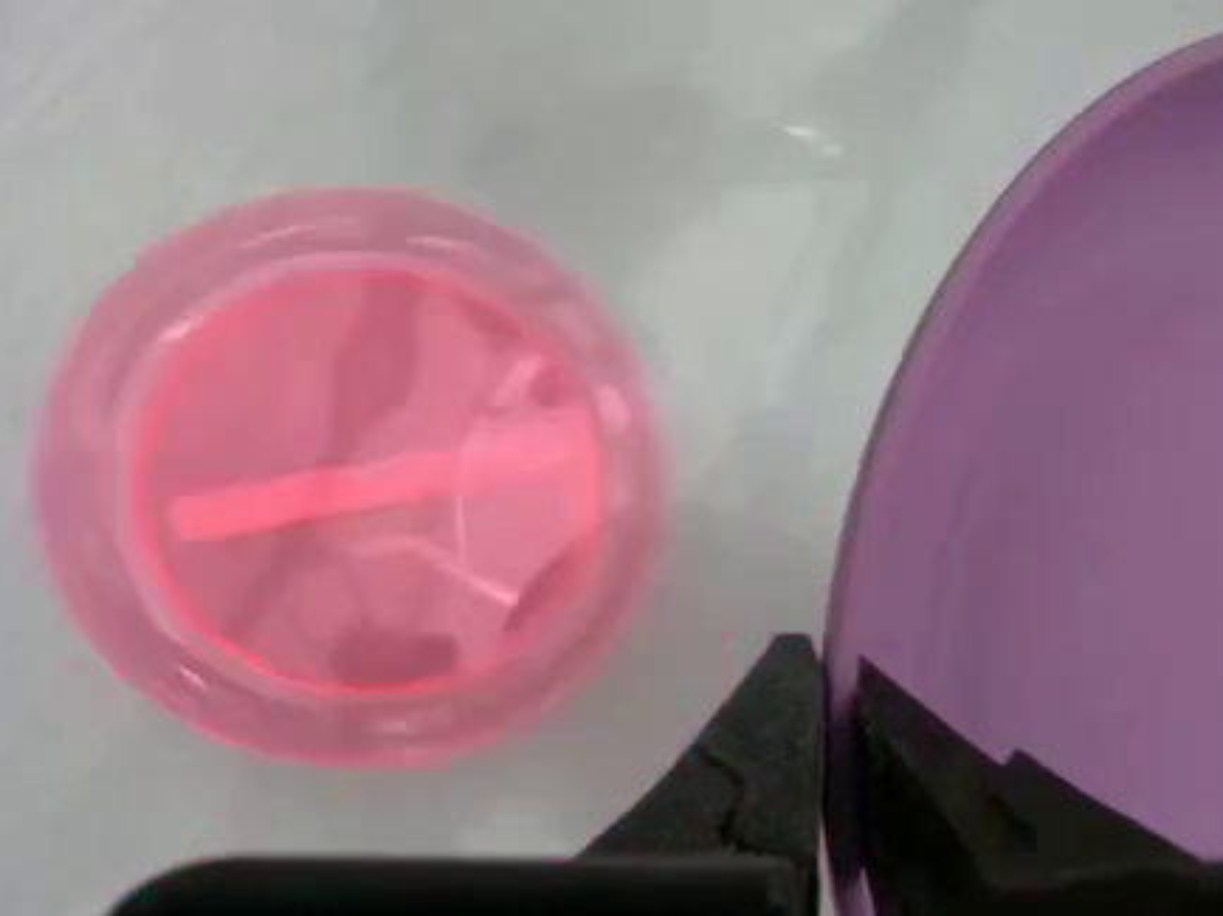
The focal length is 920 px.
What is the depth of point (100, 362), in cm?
24.0
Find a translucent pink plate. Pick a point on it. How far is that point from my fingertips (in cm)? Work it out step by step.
Where the fingertips would meet: at (816, 668), depth ≈ 10.9 cm
Translucent pink plate: at (348, 463), depth ≈ 25.5 cm
Ahead = object depth − fingertip depth = 25.5 − 10.9 = 14.6 cm
Right of the fingertips ≈ -11.6 cm
Down from the fingertips ≈ -3.2 cm
Straight-line distance = √(ahead² + right² + down²) = √(14.6² + (-11.6)² + (-3.2)²) = 18.9 cm
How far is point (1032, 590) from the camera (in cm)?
12.8
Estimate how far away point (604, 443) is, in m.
0.28
